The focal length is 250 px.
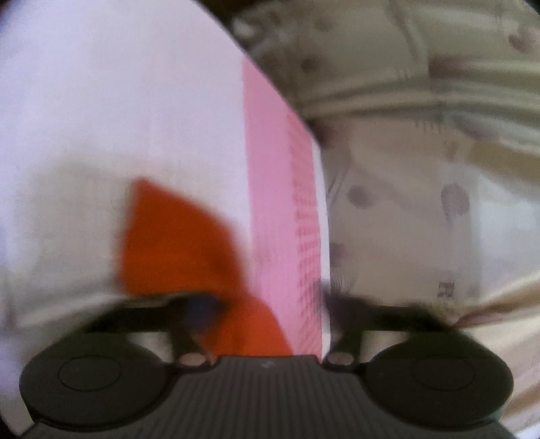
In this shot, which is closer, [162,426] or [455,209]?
[162,426]

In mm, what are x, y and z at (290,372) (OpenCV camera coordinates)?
(5, 35, 54)

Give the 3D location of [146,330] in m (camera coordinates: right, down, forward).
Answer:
(-0.040, 0.033, 0.070)

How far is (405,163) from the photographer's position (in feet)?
1.645

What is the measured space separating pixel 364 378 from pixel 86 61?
6.71 inches

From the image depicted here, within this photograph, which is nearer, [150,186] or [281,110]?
[150,186]

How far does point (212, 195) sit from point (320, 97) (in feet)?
1.595

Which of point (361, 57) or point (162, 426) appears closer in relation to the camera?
point (162, 426)

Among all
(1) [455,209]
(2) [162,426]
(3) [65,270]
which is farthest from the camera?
(1) [455,209]

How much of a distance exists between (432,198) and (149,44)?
1.903 feet

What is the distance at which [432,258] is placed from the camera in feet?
1.585

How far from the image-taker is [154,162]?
0.430ft

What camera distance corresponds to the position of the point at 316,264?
436 millimetres

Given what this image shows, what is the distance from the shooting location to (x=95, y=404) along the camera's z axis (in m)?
0.035

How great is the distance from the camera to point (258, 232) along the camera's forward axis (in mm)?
245

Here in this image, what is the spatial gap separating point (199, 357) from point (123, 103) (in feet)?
0.418

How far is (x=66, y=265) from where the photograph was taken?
0.267ft

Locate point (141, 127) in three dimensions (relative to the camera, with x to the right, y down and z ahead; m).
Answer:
(-0.072, -0.056, 0.121)

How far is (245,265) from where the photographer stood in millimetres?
217

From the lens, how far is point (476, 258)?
431 millimetres

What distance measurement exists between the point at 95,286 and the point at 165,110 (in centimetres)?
11.1

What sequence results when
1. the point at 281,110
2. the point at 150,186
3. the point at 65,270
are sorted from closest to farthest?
the point at 65,270, the point at 150,186, the point at 281,110

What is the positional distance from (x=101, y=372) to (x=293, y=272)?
0.294 m
